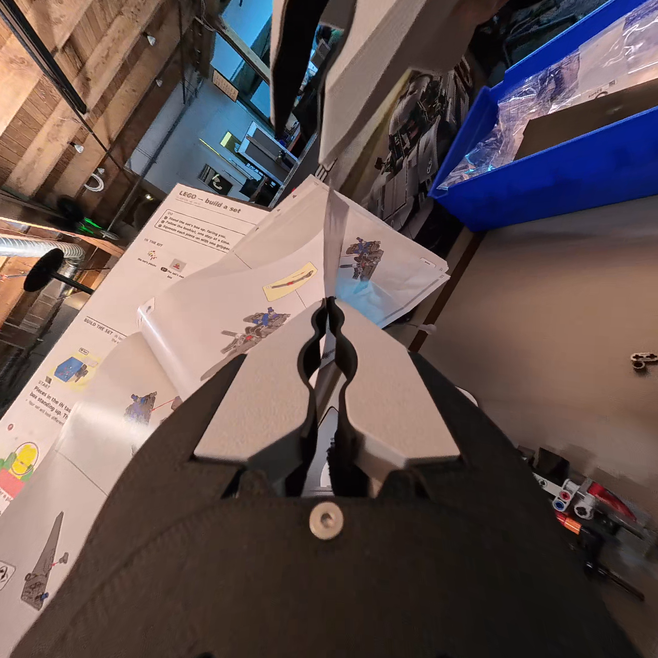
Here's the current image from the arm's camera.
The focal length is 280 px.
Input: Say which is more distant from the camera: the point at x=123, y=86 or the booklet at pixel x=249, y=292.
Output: the point at x=123, y=86
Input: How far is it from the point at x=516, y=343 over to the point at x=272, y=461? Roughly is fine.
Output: about 13 in
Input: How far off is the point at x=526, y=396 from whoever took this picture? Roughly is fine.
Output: about 11 in
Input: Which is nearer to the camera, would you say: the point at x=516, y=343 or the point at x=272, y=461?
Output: the point at x=272, y=461
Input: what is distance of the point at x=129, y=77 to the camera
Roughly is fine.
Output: about 190 in
